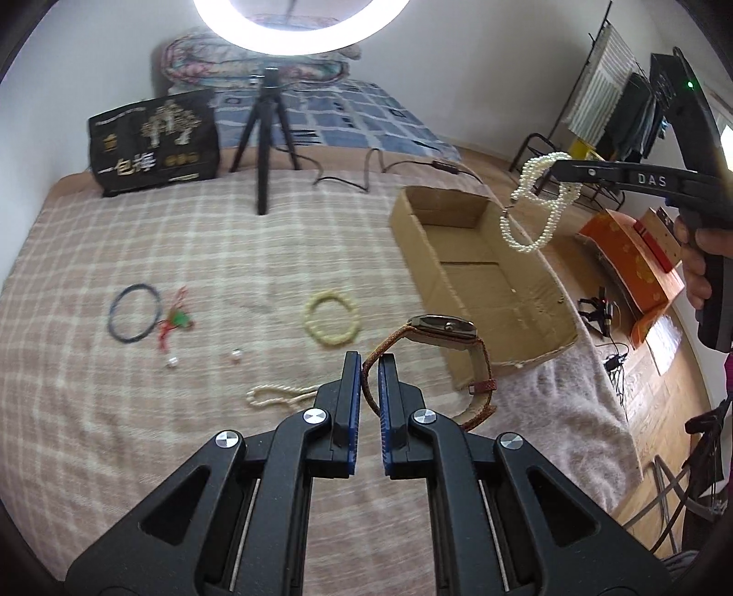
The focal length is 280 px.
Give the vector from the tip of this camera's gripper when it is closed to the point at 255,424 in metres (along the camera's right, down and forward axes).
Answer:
(-0.090, 0.075, 0.067)

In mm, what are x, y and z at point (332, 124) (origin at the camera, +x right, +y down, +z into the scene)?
(-94, -446, 666)

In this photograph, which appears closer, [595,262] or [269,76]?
[269,76]

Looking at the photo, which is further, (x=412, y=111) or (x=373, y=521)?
(x=412, y=111)

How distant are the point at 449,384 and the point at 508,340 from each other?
0.103m

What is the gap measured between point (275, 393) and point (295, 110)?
31.12 inches

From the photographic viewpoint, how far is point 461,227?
16.89 inches

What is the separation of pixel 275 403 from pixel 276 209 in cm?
25.8

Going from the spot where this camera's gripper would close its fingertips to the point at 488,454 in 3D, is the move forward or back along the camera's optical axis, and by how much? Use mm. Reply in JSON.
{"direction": "back", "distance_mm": 70}

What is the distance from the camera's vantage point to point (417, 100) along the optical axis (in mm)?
1432

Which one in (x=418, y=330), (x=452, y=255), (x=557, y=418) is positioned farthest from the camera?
(x=452, y=255)

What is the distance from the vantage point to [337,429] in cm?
7.1

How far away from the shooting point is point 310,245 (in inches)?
13.08

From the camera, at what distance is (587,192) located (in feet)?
7.011

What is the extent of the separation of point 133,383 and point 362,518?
0.229 m

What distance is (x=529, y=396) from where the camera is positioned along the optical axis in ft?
0.883

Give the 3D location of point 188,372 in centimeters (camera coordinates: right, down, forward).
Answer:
(-15.9, 7.4, 20.6)

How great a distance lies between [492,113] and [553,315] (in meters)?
1.868

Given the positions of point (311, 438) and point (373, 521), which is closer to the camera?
point (311, 438)

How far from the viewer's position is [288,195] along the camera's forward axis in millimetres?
388

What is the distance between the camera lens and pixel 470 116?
1562 mm

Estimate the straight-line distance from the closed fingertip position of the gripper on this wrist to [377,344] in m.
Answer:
0.142

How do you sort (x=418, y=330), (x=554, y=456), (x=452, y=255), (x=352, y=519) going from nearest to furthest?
1. (x=418, y=330)
2. (x=352, y=519)
3. (x=554, y=456)
4. (x=452, y=255)

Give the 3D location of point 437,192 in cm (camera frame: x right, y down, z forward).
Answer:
(9.9, -13.8, 37.6)

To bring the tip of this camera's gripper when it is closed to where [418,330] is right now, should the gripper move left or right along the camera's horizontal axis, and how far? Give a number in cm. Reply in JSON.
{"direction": "right", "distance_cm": 2.2}

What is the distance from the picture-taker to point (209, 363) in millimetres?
217

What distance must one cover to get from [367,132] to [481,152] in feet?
5.026
